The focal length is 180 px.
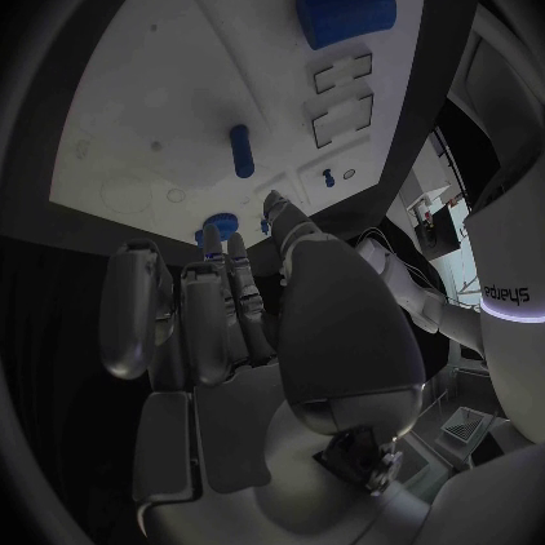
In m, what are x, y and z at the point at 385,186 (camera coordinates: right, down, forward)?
(0.275, -0.167, 0.350)

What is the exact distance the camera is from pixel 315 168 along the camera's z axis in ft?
0.720

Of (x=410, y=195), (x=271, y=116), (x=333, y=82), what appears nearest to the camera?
(x=333, y=82)

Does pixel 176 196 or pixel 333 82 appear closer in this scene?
pixel 333 82

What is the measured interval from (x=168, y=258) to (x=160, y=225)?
12.7 centimetres

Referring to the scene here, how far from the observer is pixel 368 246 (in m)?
0.437

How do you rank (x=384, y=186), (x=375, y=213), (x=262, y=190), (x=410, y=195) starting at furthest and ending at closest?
(x=410, y=195), (x=375, y=213), (x=384, y=186), (x=262, y=190)

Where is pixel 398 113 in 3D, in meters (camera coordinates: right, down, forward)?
(0.166, -0.168, 0.154)

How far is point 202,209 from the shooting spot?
0.236m

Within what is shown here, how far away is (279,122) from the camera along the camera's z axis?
0.486ft

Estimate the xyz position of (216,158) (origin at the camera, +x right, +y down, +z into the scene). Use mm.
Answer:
(-56, -89, 152)

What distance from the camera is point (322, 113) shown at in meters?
0.130

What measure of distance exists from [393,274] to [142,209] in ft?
1.948

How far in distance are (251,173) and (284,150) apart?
80 millimetres

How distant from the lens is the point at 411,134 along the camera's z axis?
196mm

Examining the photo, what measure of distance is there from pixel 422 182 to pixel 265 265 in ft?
5.014

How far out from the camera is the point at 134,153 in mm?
107

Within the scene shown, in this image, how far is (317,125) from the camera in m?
0.139

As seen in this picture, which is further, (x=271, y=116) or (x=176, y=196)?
(x=176, y=196)

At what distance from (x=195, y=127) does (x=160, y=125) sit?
0.093 ft

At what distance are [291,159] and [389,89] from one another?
14.0 cm

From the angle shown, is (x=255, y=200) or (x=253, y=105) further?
(x=255, y=200)

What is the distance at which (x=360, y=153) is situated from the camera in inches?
8.29
